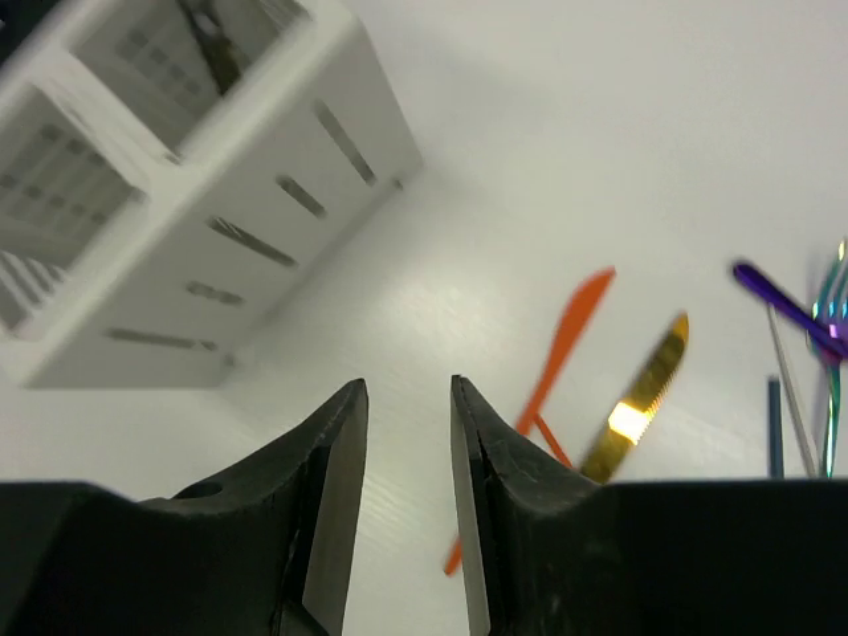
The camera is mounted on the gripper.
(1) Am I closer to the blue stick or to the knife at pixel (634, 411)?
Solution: the knife
